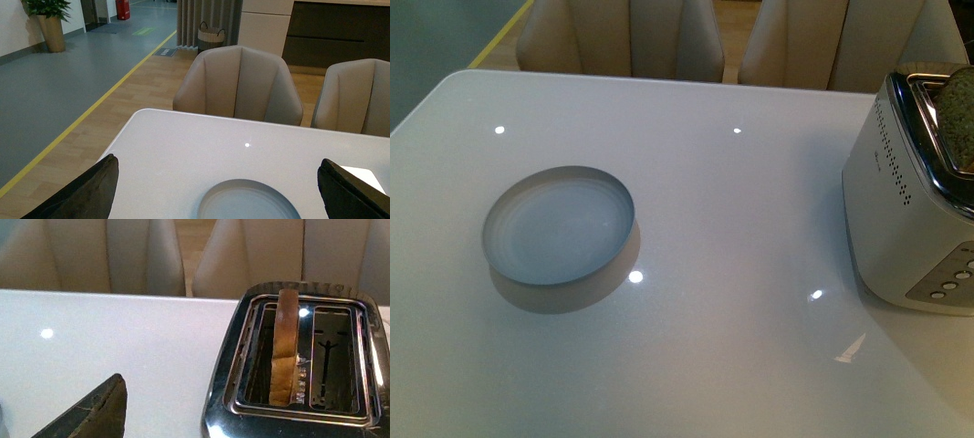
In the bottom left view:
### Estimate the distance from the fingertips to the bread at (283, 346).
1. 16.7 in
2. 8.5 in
2

